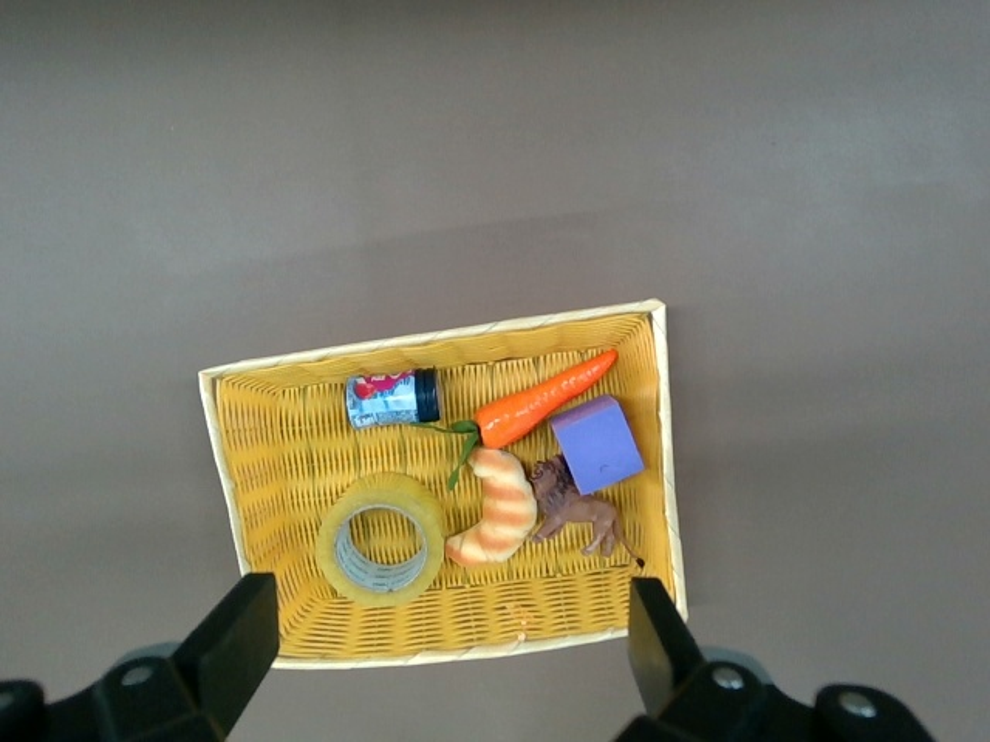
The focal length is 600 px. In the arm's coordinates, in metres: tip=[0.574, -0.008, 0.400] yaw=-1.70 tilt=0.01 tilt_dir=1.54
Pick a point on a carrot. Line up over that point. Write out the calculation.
Carrot: pixel (543, 401)
Where the gripper would land: (487, 388)
Gap right in the image ≈ 0.050 m
Gap up in the image ≈ -0.008 m
Image right, in the arm's axes = (cos(yaw), sin(yaw)) = (cos(-1.70), sin(-1.70)) = (-0.129, -0.992)
Image up, in the arm's axes = (-sin(yaw), cos(yaw)) = (0.992, -0.129)
Move = gap right * image right + gap up * image up = 0.050 * (-0.129, -0.992) + (-0.008) * (0.992, -0.129) = (-0.014, -0.049) m
Target = tip + move = (0.574, -0.008) + (-0.014, -0.049) = (0.560, -0.057) m
Distance to move = sqrt((-0.014)^2 + (-0.049)^2) = 0.051 m
Lined up before the move (within 0.02 m)? 0.051 >= 0.02, so no
